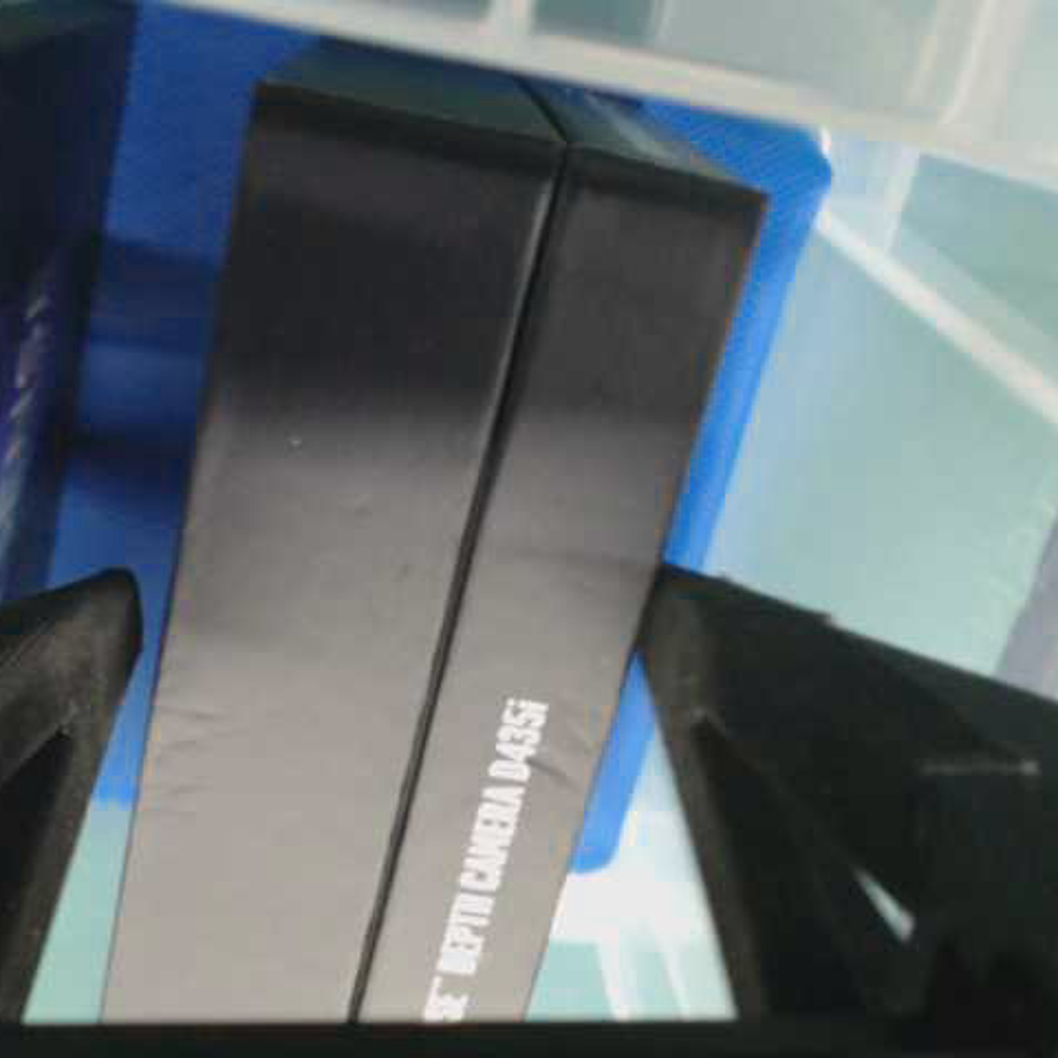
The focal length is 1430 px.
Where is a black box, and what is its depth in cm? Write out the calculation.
Position in the image: (395, 175)
Opposite edges: (189, 522), (454, 577)
Size in the image = √((454 - 189)² + (577 - 522)²) = 271 px
Physical size ≈ 2.9 cm
Distance from the camera = focal length · physical size / size in the image = 1430 · 2.9 / 271 = 15.3 cm
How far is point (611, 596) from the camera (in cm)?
15.7
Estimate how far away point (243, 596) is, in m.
0.157
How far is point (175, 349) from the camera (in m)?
0.234
